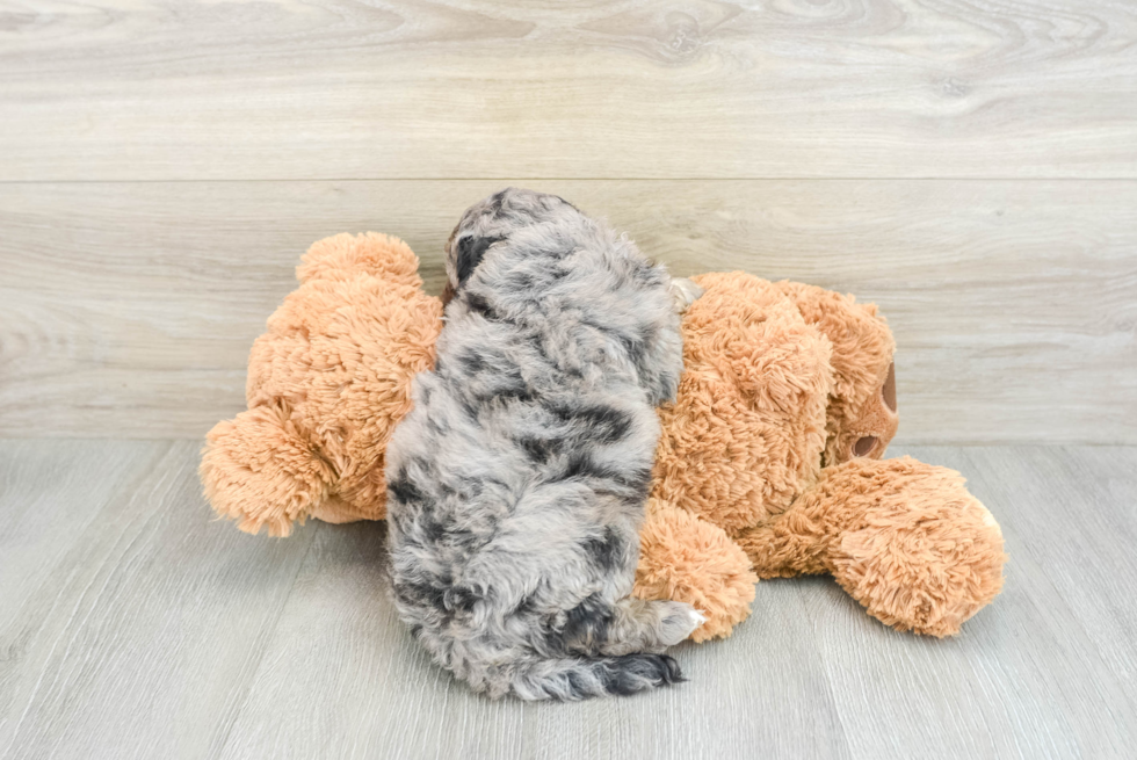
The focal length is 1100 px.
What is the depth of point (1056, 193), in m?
0.653
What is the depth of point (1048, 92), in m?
0.631
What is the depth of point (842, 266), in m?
0.674
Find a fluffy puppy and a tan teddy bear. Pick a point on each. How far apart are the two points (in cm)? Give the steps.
Fluffy puppy: at (536, 460), depth ≈ 52.6 cm
Tan teddy bear: at (711, 454), depth ≈ 57.2 cm
Gap in the image plane ≈ 9.0 cm
Depth gap = 57.2 − 52.6 = 4.6 cm
Distance = √(gap in the image plane² + depth gap²) = √(9.0² + 4.6²) = 10.1 cm
